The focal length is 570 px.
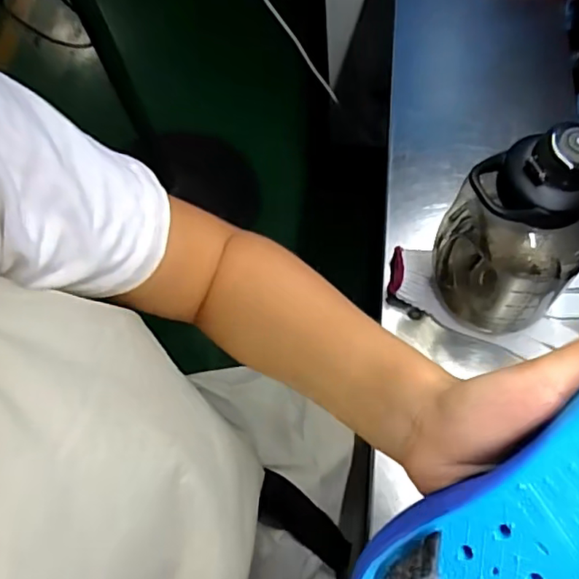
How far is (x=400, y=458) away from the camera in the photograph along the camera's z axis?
0.837 feet

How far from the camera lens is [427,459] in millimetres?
241

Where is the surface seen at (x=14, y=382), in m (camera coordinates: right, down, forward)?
(-0.091, 0.033, 0.209)

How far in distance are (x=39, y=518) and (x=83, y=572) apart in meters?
0.033

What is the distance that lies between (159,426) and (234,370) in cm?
33.6

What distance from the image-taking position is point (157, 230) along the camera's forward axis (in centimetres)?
29.5

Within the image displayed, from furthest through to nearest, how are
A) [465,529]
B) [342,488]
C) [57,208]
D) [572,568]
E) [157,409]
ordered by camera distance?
[342,488] → [157,409] → [57,208] → [465,529] → [572,568]

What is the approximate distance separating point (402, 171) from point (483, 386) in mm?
503

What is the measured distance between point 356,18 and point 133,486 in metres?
1.181

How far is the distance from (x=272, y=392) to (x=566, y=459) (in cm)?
38.6

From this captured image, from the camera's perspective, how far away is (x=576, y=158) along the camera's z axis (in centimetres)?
39.6

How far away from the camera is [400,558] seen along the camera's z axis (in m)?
0.228

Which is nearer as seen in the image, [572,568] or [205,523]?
[572,568]

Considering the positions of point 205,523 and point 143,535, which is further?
point 205,523

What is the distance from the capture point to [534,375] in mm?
213

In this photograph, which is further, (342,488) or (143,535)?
(342,488)

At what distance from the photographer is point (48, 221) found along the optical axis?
24.9cm

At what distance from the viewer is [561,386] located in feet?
0.678

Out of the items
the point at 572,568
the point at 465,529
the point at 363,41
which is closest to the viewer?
the point at 572,568

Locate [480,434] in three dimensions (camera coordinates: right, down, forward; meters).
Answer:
(0.080, 0.061, 0.222)

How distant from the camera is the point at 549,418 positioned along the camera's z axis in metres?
0.209

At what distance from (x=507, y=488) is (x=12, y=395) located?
0.185 metres

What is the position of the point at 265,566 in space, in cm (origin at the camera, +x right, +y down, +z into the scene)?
(-1.5, 20.9, 42.0)
